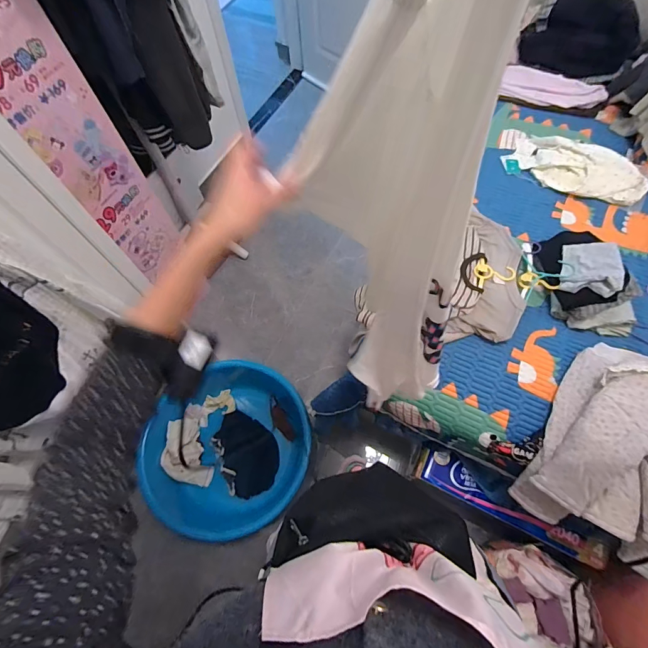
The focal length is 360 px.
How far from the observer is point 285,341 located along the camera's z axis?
156.1cm

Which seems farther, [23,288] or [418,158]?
[23,288]

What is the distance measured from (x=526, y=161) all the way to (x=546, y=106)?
295mm

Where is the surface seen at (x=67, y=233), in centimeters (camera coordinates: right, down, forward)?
(-56.1, -19.6, 79.0)

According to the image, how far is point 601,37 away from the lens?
4.008ft

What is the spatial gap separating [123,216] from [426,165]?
108.6 centimetres

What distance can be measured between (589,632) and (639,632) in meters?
0.106

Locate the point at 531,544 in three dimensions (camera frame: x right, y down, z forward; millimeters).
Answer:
(587, 627, 997)

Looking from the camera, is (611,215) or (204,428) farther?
(204,428)

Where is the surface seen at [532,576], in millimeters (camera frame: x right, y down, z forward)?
(554, 671, 933)

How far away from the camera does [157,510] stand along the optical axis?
47.50 inches

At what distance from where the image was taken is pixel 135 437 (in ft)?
1.105

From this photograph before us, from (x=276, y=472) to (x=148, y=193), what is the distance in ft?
3.454

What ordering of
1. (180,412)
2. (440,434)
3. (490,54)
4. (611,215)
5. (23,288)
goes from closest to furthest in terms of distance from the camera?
(490,54) < (23,288) < (440,434) < (611,215) < (180,412)

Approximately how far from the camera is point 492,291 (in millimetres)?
999

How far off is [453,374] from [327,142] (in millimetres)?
773

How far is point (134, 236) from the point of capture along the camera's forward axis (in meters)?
1.159

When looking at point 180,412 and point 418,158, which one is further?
point 180,412

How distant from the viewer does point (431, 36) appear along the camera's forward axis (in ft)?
0.749

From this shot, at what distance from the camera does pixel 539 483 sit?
819 mm

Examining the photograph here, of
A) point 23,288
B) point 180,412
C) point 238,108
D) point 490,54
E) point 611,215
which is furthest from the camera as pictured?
point 238,108

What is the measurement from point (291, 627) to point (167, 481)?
3.953ft

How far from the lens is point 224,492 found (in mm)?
1279
